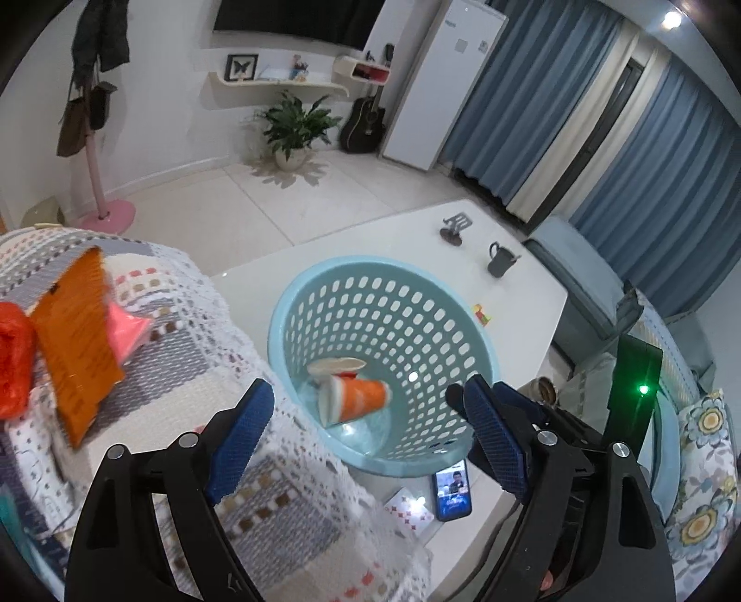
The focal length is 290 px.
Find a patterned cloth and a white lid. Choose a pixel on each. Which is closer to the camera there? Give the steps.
Patterned cloth: pixel (194, 333), depth ≈ 14.7 cm
White lid: pixel (335, 366), depth ≈ 46.2 cm
Compare the depths: 14.7 < 46.2
Closer: patterned cloth
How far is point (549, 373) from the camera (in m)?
1.328
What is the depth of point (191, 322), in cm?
14.9
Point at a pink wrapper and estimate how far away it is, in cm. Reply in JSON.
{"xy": [132, 326], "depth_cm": 11.5}
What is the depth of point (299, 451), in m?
0.135
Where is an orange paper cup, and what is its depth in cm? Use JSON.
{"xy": [361, 398], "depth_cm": 45.1}
